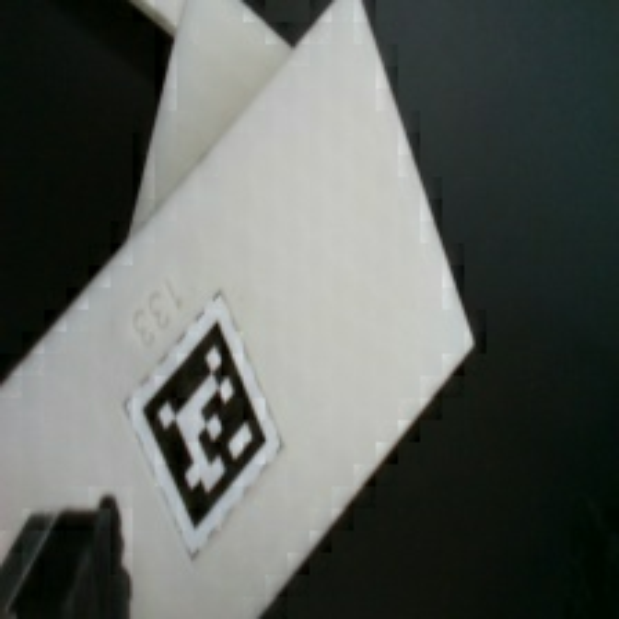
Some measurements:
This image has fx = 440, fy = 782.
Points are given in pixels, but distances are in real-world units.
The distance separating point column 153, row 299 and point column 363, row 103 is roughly 5.3 cm.
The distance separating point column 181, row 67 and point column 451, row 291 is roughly 8.0 cm.
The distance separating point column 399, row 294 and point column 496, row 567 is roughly 27.4 cm.
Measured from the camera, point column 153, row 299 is 9.4 cm away.
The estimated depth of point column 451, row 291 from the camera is 10.9 cm.
